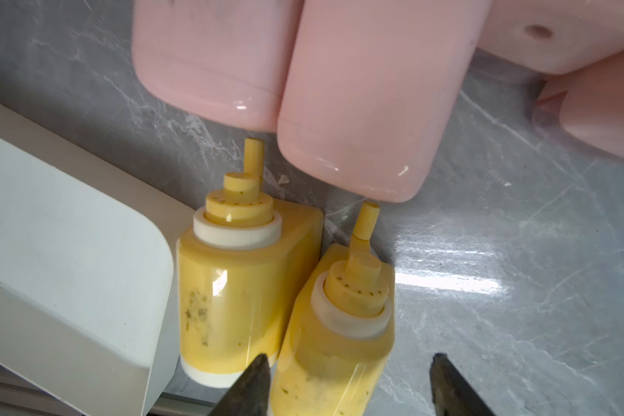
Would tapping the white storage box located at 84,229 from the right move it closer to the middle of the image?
no
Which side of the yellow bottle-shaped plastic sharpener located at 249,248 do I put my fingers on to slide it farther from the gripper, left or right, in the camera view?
right
